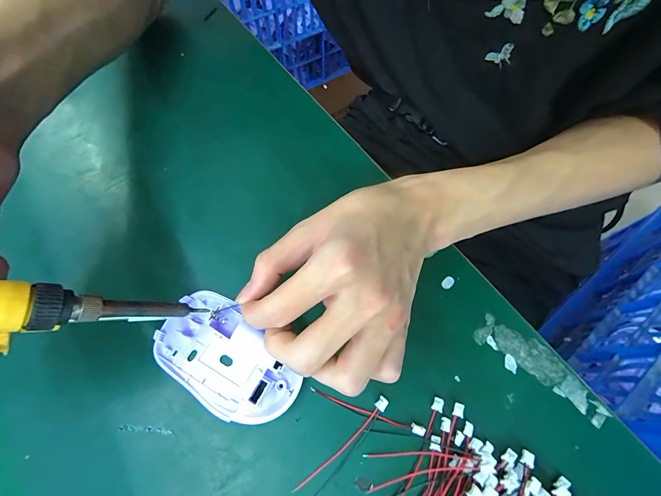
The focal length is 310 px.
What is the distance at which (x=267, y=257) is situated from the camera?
7.36 inches

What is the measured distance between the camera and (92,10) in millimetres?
228

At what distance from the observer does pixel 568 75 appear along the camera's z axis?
0.21m

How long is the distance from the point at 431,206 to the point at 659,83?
6.11 inches

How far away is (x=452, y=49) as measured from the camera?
0.782 feet

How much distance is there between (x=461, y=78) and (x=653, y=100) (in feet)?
0.40

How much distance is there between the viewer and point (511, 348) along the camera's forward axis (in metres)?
0.20

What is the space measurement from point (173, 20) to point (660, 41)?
406 mm

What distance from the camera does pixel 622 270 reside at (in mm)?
537

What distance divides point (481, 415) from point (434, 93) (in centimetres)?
25.2

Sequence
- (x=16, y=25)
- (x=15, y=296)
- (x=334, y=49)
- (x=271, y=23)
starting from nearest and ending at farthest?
1. (x=15, y=296)
2. (x=16, y=25)
3. (x=271, y=23)
4. (x=334, y=49)

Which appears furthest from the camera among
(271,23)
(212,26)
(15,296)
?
(271,23)

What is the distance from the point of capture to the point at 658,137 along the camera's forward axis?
21.1 cm

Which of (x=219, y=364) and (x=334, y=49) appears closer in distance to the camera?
(x=219, y=364)

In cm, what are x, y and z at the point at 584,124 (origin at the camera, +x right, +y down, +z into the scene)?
(18.9, -9.2, 22.9)

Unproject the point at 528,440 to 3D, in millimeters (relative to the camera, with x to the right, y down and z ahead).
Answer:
(115, 112, 179)

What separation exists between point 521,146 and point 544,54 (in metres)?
0.07

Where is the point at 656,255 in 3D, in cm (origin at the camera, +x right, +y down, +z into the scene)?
(49.4, 1.1, 46.7)

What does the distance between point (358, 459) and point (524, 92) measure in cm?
27.4

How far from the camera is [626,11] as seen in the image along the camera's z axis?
0.16 metres

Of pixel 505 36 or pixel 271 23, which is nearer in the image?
pixel 505 36

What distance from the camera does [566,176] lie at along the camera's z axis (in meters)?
0.21

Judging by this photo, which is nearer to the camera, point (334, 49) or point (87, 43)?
point (87, 43)
